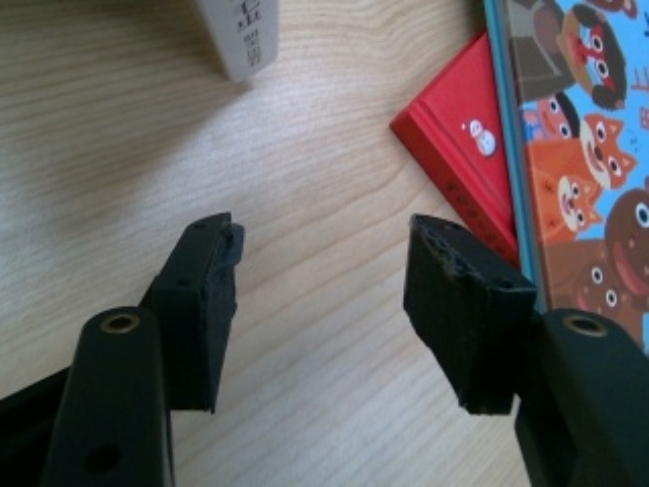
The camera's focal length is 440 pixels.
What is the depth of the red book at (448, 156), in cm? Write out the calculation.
Physical size ≈ 3.3 cm
Edge pixels: (415, 161), (504, 148)
Size in pixels = √((504 − 415)² + (161 − 148)²) = 90 px
Distance from the camera = focal length × physical size ÷ size in pixels = 440 × 3.3 ÷ 90 = 16.1 cm
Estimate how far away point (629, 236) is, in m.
0.163
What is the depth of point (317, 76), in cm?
14.2
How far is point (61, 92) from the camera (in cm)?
11.0
